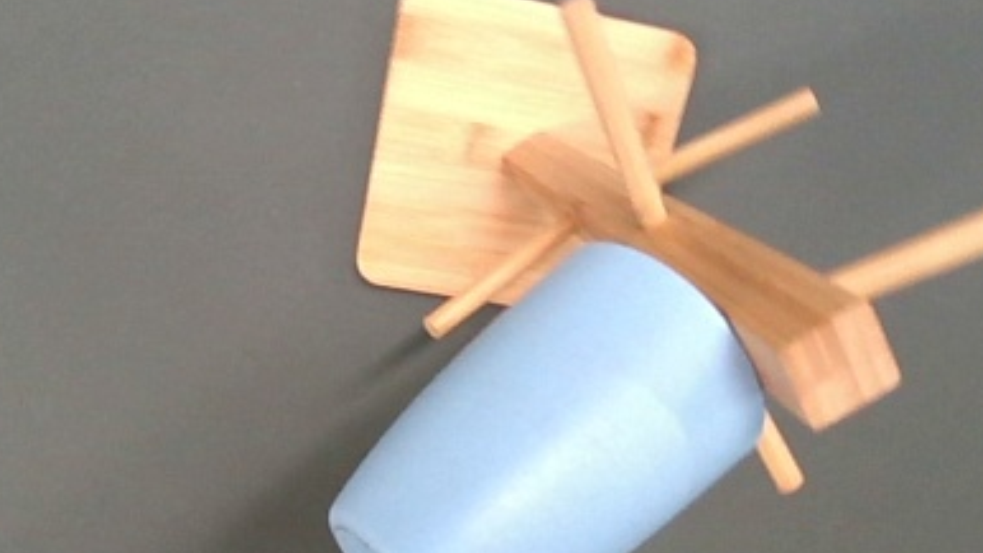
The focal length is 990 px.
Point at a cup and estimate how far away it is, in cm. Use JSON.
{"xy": [599, 406], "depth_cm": 25.1}
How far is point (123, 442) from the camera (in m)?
0.572
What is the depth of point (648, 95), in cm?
52.9
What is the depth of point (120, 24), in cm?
49.1
